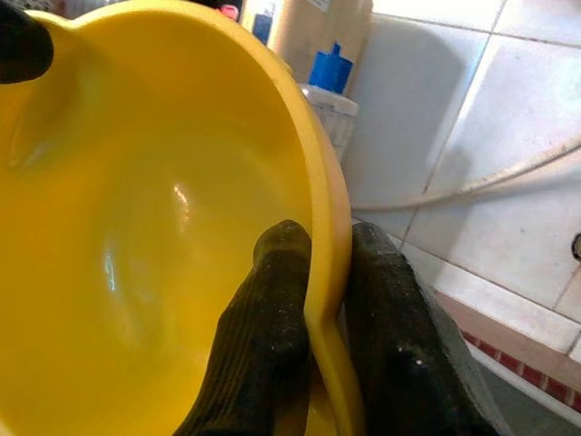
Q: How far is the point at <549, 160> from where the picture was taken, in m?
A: 0.318 m
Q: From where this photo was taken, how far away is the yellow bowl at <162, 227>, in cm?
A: 14.2 cm
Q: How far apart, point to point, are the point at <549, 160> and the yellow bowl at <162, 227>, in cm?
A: 33.2 cm
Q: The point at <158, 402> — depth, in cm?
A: 12.9 cm
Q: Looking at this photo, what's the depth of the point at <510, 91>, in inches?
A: 14.8 in
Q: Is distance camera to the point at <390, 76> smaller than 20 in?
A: yes
